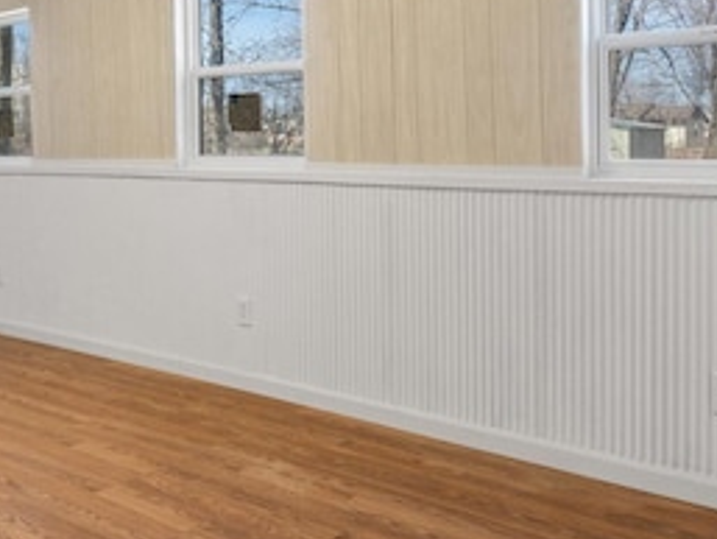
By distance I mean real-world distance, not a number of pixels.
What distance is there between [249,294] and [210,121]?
982 millimetres

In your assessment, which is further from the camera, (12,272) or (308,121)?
(12,272)

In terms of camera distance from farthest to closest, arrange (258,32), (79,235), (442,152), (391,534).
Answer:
(79,235), (258,32), (442,152), (391,534)

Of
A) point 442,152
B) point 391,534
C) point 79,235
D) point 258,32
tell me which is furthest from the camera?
point 79,235

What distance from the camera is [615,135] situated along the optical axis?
3204 millimetres

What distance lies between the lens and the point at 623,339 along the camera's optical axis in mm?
3160

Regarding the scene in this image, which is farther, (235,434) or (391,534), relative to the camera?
(235,434)

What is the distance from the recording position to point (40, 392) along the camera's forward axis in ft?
14.1

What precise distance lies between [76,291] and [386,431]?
7.69 feet

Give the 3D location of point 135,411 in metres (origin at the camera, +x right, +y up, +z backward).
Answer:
(-1.04, -0.64, -3.99)

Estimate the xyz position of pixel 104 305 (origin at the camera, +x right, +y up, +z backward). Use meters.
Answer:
(-1.50, -0.20, -4.98)

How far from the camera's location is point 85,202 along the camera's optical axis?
4.99 metres

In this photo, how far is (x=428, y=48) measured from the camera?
3.47 metres

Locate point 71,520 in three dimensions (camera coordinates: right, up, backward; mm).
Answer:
(-945, -805, -2858)

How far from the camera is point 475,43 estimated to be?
3338 millimetres

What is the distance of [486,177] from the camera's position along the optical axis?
11.1ft

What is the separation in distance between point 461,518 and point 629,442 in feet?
2.30

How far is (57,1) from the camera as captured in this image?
16.3 ft

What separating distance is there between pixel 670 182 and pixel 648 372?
66cm

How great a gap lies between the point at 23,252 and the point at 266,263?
2139 mm

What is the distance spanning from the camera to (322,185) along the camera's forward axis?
3902 millimetres

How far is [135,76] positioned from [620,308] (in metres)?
2.88

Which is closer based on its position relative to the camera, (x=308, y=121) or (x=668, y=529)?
(x=668, y=529)
